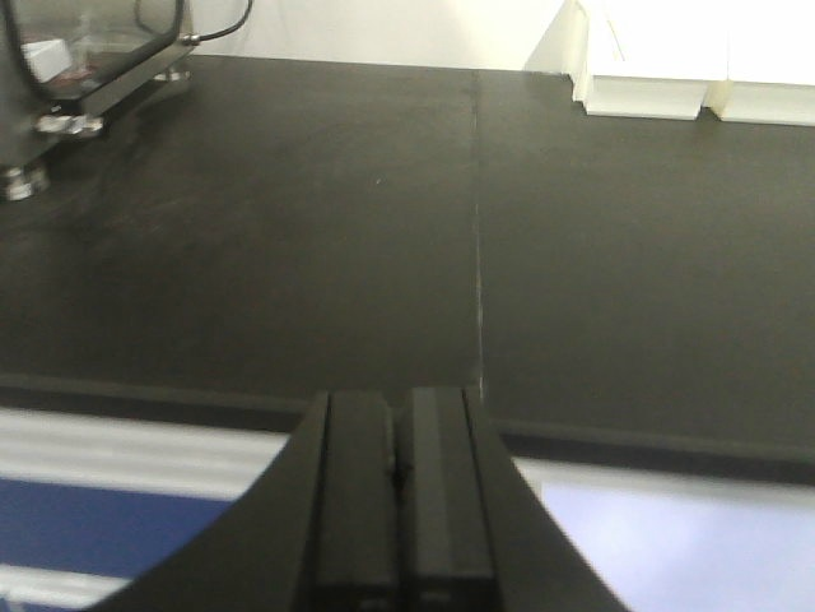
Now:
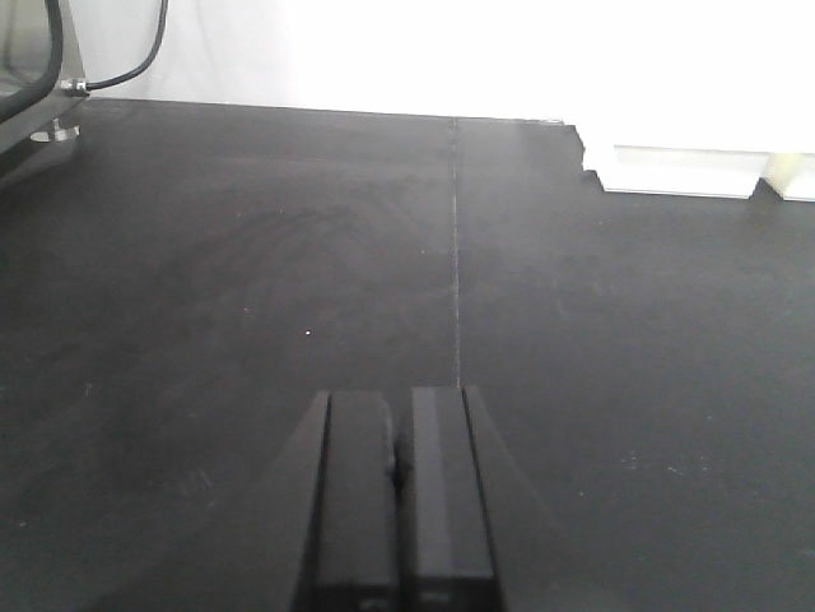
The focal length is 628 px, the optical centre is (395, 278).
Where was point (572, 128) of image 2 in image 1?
[567, 75]
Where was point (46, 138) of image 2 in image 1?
[165, 78]
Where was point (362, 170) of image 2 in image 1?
[404, 100]
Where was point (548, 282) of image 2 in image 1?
[539, 160]
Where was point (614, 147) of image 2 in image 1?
[593, 77]
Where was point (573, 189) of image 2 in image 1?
[565, 113]
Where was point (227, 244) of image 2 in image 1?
[313, 139]
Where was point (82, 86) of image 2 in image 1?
[195, 37]
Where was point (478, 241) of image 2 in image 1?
[491, 140]
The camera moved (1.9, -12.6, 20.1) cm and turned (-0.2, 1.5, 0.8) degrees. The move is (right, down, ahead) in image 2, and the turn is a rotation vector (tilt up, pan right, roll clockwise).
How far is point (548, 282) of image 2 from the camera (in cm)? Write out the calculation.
In image 1: (539, 160)
Lens distortion: small
Corrected for the turn = (539, 160) rotated by (0.2, -1.5, -0.8) degrees = (520, 157)
Disparity in y = 157 − 282 = -125 px
Pixels from centre = 157 − 278 = -121 px
Depth = (focal length × move down − pixels from centre × move ahead) ÷ disparity = (628 × (-12.6) − (-121) × 20.1) ÷ (-125) = (-7912.8 − (-2432.1)) ÷ (-125) = -5480.7 ÷ (-125) = 43.8 cm
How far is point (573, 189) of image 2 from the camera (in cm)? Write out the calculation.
In image 1: (565, 113)
Lens distortion: small
Corrected for the turn = (565, 113) rotated by (0.2, -1.5, -0.8) degrees = (545, 110)
Disparity in y = 110 − 189 = -79 px
Pixels from centre = 110 − 278 = -168 px
Depth = (focal length × move down − pixels from centre × move ahead) ÷ disparity = (628 × (-12.6) − (-168) × 20.1) ÷ (-79) = (-7912.8 − (-3376.8)) ÷ (-79) = -4536 ÷ (-79) = 57.4 cm
